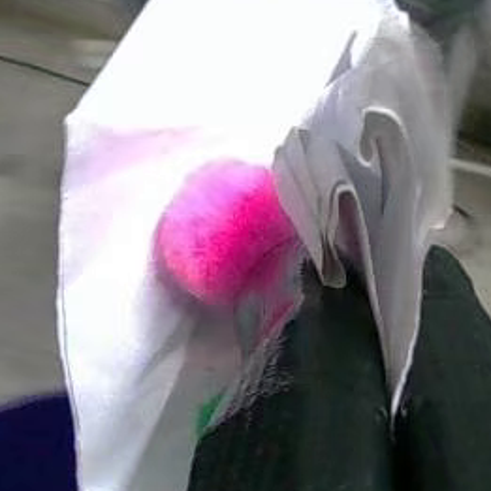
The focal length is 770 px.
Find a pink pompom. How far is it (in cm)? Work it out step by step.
Location: (224, 221)
Endpoints: (175, 281), (270, 174)
Apparent size = √((270 - 175)² + (281 - 174)²) = 143 px
Physical size ≈ 2.1 cm
Distance = focal length × physical size / apparent size = 770 × 2.1 / 143 = 11.3 cm
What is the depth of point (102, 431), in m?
0.109
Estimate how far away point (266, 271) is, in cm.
11.2
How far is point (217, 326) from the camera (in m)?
0.113
